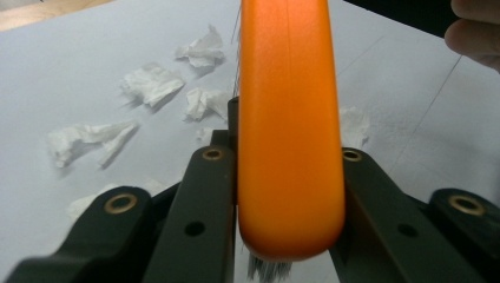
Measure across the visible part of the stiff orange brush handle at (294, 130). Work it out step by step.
Physical size ≈ 2.8 cm
Endpoints: (239, 130), (339, 130)
Size in the image = 339 - 239 = 100 px
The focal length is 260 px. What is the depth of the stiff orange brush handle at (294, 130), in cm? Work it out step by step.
Depth = focal length · physical size / size in the image = 260 · 2.8 / 100 = 7.3 cm
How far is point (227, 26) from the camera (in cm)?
32.4
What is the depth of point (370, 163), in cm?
8.0
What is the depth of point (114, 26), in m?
0.30
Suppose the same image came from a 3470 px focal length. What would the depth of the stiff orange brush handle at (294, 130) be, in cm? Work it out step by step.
Depth = focal length · physical size / size in the image = 3470 · 2.8 / 100 = 97.2 cm
